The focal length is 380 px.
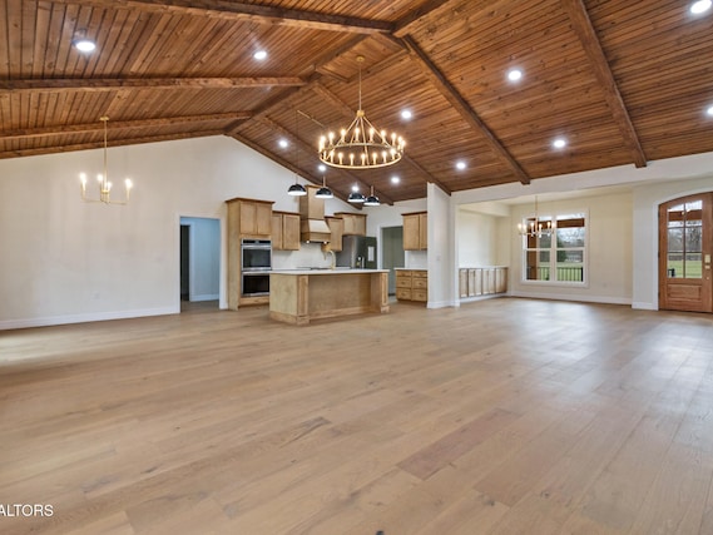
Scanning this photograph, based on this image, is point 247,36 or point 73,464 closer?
point 73,464

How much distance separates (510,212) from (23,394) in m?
12.0

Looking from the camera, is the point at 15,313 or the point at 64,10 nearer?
the point at 64,10

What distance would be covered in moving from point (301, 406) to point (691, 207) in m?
9.30

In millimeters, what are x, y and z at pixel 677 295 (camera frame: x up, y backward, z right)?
(-582, -8364, 6744)

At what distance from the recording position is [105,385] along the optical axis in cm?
342

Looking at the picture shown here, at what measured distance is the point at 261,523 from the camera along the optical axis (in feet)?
5.35

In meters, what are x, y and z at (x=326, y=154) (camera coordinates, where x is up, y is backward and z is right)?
(1.70, -5.75, -0.46)

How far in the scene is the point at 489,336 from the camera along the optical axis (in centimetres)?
565

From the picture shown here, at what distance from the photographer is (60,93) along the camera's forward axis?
179 inches

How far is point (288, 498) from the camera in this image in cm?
181

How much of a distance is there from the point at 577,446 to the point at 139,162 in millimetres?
8395

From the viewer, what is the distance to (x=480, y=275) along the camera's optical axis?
35.8ft

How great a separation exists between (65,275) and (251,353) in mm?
4681

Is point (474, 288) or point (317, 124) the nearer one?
point (317, 124)

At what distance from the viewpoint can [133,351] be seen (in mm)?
4686

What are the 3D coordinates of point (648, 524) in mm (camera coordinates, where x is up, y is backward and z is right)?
(-1097, -1689, 1243)

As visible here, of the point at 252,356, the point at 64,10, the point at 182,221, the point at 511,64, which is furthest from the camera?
the point at 182,221

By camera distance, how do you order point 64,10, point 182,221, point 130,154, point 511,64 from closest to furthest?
point 64,10, point 511,64, point 130,154, point 182,221

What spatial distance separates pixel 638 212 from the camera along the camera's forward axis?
344 inches

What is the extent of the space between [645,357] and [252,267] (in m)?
7.37

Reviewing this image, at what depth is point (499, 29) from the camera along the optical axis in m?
4.85

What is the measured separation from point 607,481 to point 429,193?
7.74 meters
